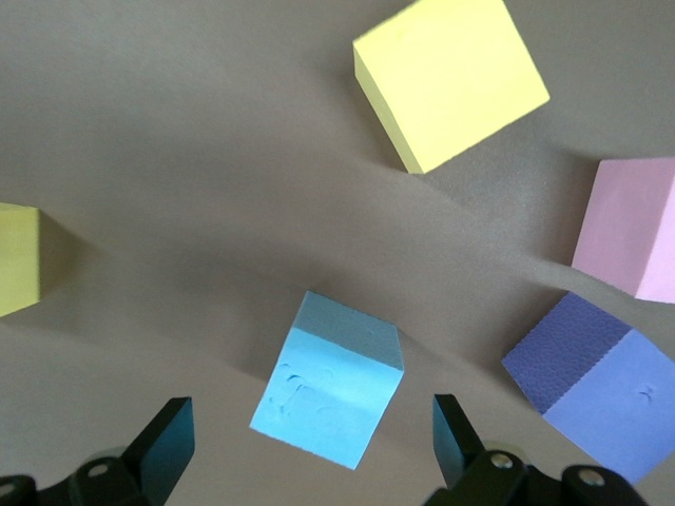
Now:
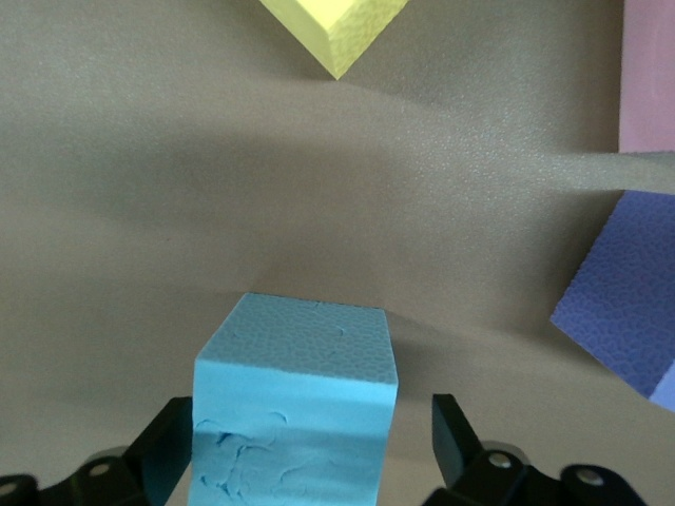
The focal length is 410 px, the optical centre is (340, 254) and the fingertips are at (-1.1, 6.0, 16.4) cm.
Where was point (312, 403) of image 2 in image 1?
[351, 369]
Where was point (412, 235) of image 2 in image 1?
[428, 282]
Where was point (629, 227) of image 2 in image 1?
[564, 315]
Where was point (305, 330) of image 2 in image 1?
[349, 326]
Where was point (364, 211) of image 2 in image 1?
[401, 259]
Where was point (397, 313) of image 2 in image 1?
[403, 331]
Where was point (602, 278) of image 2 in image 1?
[539, 343]
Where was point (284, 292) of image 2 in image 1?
[333, 297]
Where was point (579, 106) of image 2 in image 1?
[553, 232]
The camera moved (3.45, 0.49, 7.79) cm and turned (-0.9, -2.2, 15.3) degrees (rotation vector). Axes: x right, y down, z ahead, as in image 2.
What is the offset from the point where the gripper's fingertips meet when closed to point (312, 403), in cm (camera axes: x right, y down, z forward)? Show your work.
Match in image 1: (351, 369)
Lens distortion: small
Corrected for the turn = (351, 369) rotated by (0.9, 2.2, -15.3) degrees = (396, 353)
Disparity in x = 396 − 312 = 84 px
Pixels from centre = 396 − 340 = 56 px
Depth = (focal length × move right − pixels from centre × move ahead) ÷ disparity = (410 × 3.45 − 56 × 7.79) ÷ 84 = (1414.5 − 436.24) ÷ 84 = 978.26 ÷ 84 = 11.6 cm
Right of the camera = (x − centre x) × depth ÷ focal length = (312 − 340) × 11.6 ÷ 410 = -0.8 cm
Down from the camera = (y − centre y) × depth ÷ focal length = (403 − 254) × 11.6 ÷ 410 = 4.2 cm
From the fingertips = (right, down, depth) − fingertips = (-0.8, 4.2, 11.6) − (-1.1, 6.0, 16.4) = (0.3, -1.8, -4.8) cm
Would the fingertips close on that exact spot? no
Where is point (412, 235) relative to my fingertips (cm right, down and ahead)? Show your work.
Match in image 1: (428, 282)
Lens distortion: small
Corrected for the turn = (428, 282) rotated by (0.9, 2.2, -15.3) degrees = (448, 249)
Disparity in x = 448 − 412 = 36 px
Pixels from centre = 448 − 340 = 108 px
Depth = (focal length × move right − pixels from centre × move ahead) ÷ disparity = (410 × 3.45 − 108 × 7.79) ÷ 36 = (1414.5 − 841.32) ÷ 36 = 573.18 ÷ 36 = 15.9 cm
Right of the camera = (x − centre x) × depth ÷ focal length = (412 − 340) × 15.9 ÷ 410 = 2.8 cm
Down from the camera = (y − centre y) × depth ÷ focal length = (235 − 254) × 15.9 ÷ 410 = -0.7 cm
From the fingertips = (right, down, depth) − fingertips = (2.8, -0.7, 15.9) − (-1.1, 6.0, 16.4) = (3.9, -6.7, -0.5) cm
Would the fingertips close on that exact spot? no
